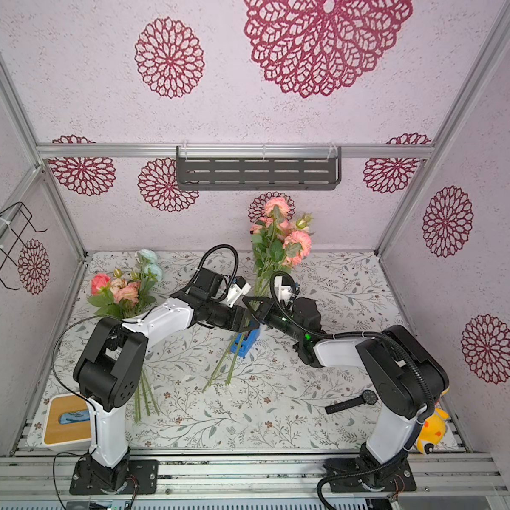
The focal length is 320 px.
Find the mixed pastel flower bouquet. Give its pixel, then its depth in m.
(128, 293), 1.009 m
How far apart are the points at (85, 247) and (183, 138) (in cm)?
61.0
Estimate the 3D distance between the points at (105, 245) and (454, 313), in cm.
120.1
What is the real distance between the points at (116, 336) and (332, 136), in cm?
83.2
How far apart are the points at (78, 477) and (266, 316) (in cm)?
59.3
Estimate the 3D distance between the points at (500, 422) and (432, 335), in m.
0.288
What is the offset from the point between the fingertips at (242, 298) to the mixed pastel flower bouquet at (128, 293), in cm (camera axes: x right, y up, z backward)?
-35.7, 1.2, -10.3
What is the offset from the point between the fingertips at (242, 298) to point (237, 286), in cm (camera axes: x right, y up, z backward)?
-1.9, 3.5, 6.2
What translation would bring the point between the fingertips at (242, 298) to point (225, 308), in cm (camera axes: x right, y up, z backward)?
-5.1, -2.2, 8.7
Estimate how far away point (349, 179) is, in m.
1.049
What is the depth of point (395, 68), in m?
0.803
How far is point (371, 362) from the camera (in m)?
0.526
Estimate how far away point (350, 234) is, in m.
1.230
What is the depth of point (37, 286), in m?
0.991
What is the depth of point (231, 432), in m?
0.821
